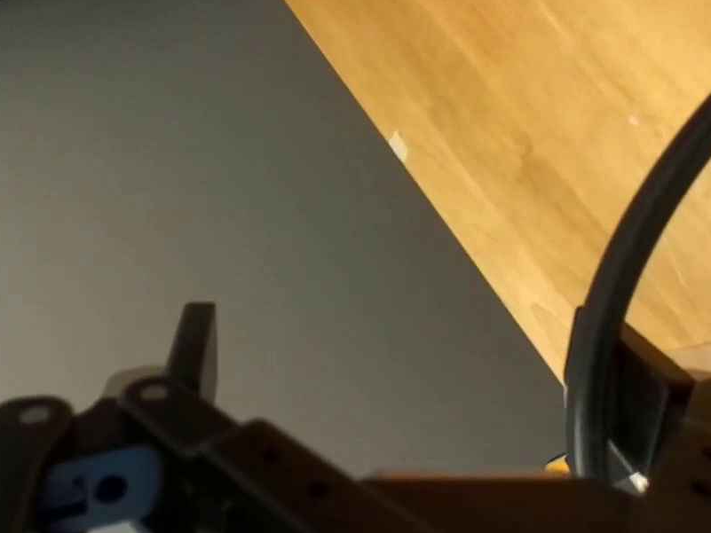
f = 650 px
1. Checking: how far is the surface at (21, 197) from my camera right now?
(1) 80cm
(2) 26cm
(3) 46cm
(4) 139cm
(1) 80cm
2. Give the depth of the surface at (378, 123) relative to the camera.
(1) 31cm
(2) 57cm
(2) 57cm
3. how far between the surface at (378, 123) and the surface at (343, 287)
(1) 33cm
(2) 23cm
(2) 23cm
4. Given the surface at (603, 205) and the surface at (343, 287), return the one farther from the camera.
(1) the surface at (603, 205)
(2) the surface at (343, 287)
(2) the surface at (343, 287)
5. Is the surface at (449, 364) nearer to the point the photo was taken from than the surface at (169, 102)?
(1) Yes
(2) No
(1) Yes
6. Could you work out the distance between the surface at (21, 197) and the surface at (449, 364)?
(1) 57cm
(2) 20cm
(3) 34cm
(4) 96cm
(1) 57cm
